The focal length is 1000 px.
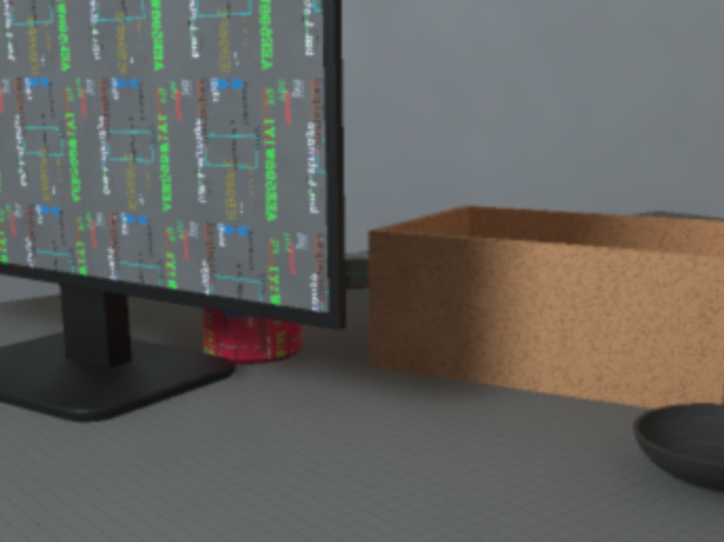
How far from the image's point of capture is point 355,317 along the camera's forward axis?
1.062m

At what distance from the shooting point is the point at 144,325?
3.396 feet

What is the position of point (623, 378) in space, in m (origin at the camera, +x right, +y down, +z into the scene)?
(0.202, 0.083, 0.762)

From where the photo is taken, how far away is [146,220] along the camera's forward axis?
2.550 ft

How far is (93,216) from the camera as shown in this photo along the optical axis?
2.663 feet

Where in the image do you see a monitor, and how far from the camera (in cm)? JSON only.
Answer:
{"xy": [108, 87], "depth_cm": 77.7}

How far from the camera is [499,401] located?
2.545 ft

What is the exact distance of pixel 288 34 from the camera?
2.199ft

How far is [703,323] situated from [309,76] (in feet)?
1.096

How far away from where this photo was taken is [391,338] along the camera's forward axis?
2.822 ft

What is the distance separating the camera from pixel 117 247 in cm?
80.2

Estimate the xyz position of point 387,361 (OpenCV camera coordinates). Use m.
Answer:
(0.022, 0.079, 0.866)

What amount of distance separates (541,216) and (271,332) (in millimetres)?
291
